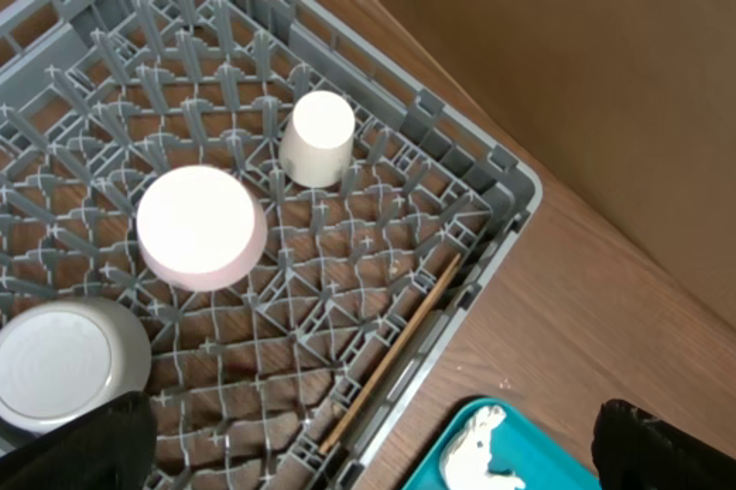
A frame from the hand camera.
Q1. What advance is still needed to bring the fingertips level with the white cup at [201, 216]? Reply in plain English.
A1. The approach depth from the fingertips to the white cup at [201, 216] is about 30.3 cm.

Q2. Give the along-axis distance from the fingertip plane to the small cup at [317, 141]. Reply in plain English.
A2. Looking down the gripper's axis, the fingertips are behind the small cup at [317, 141] by 35.0 cm.

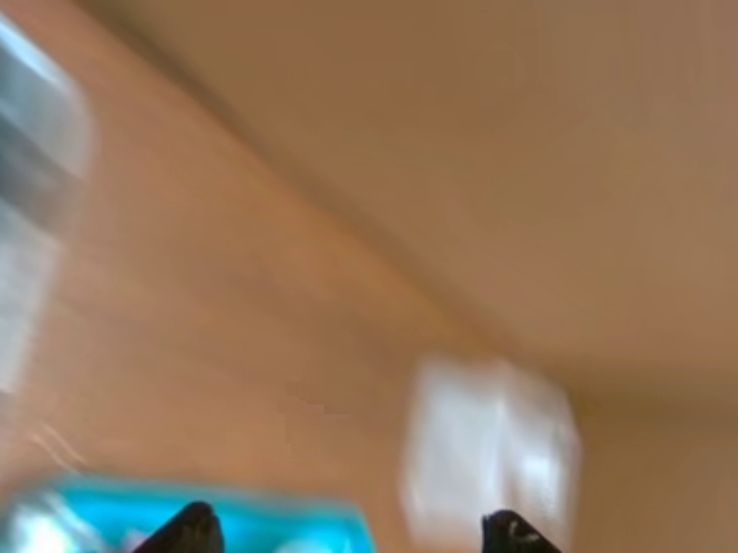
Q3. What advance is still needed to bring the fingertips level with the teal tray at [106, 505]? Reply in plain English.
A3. The approach depth from the fingertips to the teal tray is about 23.2 cm.

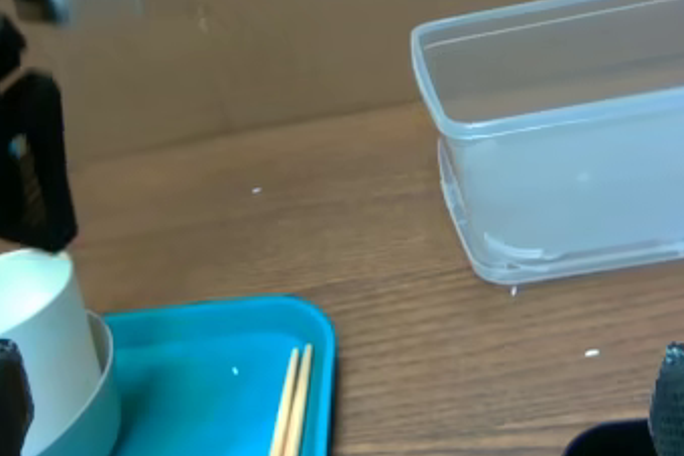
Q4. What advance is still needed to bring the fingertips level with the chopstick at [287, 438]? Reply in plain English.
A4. The approach depth from the fingertips to the chopstick at [287, 438] is about 14.5 cm.

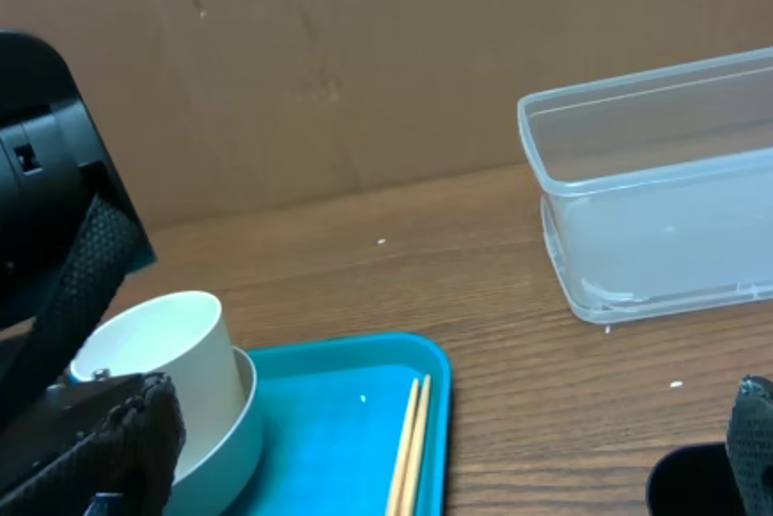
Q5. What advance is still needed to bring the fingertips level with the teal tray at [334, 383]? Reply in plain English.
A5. The approach depth from the fingertips to the teal tray is about 21.6 cm.

